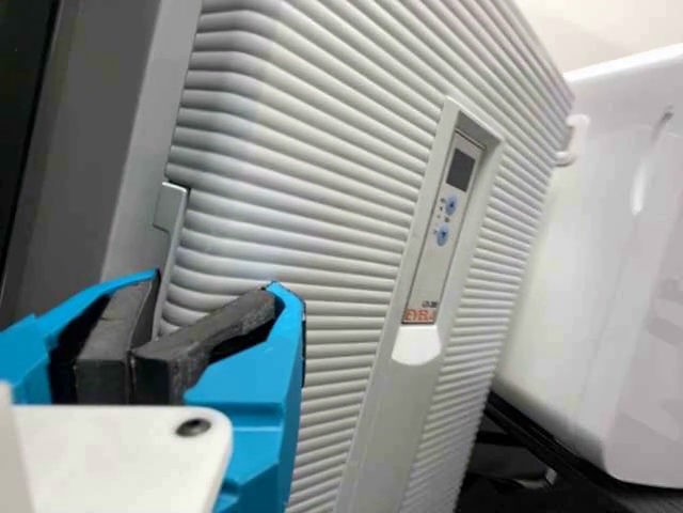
The spot at pixel (606, 440) lies at roughly 35.0 cm from the camera.
How much farther the spot at pixel (584, 185) is than the spot at pixel (241, 82) from the camera: 24.7 cm.
The spot at pixel (679, 142) and the spot at pixel (666, 438) sit about 22.0 cm from each other.
From the spot at pixel (626, 493) to the spot at pixel (584, 185) it is 24.2 cm.
